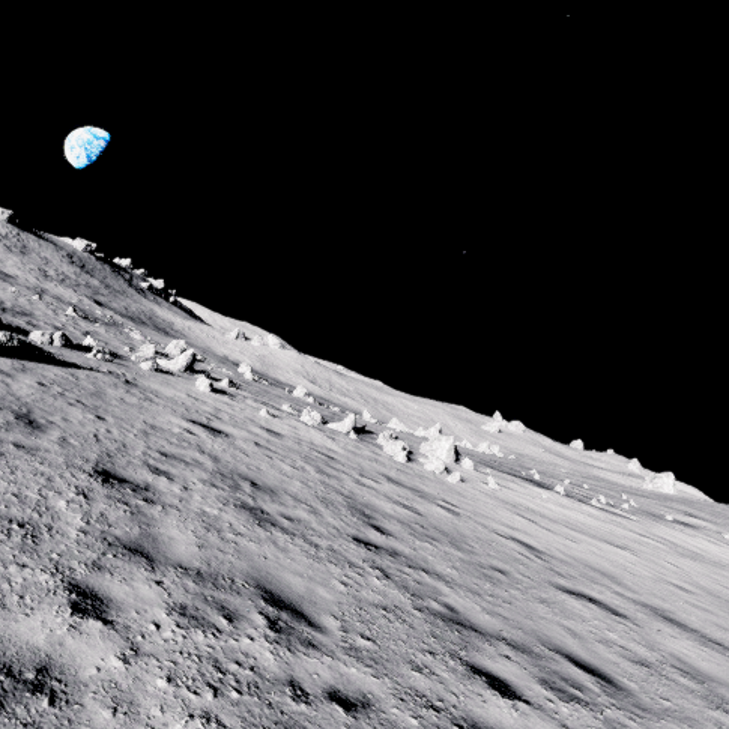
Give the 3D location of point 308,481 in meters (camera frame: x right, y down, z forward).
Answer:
(-1.27, 2.64, 10.93)

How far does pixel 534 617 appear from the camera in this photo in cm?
754

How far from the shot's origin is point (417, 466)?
18.0 metres

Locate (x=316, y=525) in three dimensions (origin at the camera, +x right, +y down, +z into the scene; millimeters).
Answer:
(-820, 2708, 8198)

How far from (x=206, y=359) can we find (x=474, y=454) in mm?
26089

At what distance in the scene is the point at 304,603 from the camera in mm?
5450

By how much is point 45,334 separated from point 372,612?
58.3 feet

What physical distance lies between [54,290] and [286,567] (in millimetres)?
56081

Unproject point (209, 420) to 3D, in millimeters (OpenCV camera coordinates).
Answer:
(-4615, 1653, 14269)

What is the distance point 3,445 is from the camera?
6.70 metres

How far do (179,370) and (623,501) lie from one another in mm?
23978

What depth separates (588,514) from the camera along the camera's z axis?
19.0 metres

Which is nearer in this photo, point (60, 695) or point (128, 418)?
point (60, 695)

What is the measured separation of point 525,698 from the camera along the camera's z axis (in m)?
5.15

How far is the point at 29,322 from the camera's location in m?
22.4

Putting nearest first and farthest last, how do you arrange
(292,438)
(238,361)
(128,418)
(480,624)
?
(480,624) < (128,418) < (292,438) < (238,361)

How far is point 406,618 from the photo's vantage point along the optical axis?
19.6 ft

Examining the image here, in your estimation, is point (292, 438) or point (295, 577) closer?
point (295, 577)

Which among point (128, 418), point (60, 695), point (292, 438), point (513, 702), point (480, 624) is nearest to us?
point (60, 695)

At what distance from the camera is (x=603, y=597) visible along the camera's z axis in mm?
9725

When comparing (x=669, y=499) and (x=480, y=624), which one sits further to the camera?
(x=669, y=499)

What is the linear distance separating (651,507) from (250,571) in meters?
26.2

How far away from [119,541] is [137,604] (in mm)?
1202
